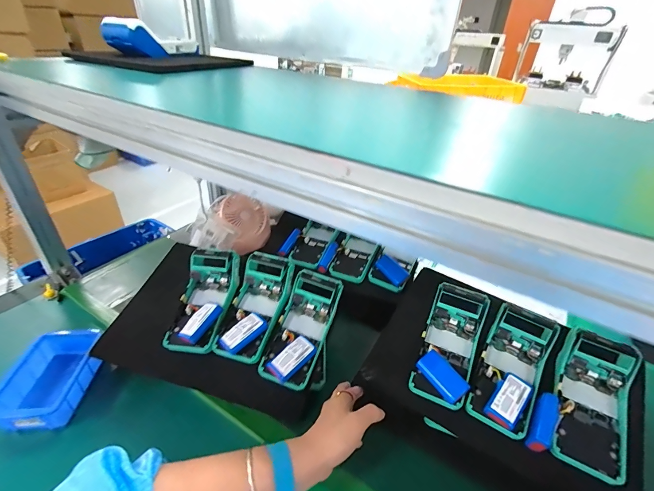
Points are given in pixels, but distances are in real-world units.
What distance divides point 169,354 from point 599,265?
67.4 cm

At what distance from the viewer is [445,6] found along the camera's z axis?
57.4 centimetres

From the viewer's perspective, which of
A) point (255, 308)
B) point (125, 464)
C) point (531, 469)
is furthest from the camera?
point (255, 308)

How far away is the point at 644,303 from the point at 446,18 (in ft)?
1.900

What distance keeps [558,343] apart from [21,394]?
0.783 m

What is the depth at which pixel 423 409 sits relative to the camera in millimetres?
486

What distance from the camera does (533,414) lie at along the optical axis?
424 mm

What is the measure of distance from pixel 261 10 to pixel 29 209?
2.644 ft

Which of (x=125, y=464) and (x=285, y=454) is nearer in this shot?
(x=125, y=464)

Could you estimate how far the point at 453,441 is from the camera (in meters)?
0.468

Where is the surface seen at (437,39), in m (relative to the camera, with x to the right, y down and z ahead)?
(0.201, -0.372, 0.598)

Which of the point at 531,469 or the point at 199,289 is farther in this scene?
the point at 199,289

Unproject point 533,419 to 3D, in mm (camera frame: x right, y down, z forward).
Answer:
(261, 220, 418)

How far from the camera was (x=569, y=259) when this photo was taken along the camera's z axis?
19.6 cm

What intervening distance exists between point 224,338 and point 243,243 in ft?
1.237

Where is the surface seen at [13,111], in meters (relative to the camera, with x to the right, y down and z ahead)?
(-0.517, -0.221, 0.546)

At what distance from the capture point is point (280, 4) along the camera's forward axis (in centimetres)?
101.1

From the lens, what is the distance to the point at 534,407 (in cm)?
42.8

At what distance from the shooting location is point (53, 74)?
0.588 meters

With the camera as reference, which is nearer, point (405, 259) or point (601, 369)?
point (601, 369)

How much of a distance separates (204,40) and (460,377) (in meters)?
0.917

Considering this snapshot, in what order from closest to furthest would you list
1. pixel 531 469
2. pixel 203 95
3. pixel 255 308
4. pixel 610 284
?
pixel 610 284, pixel 531 469, pixel 255 308, pixel 203 95

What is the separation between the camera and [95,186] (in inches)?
84.44
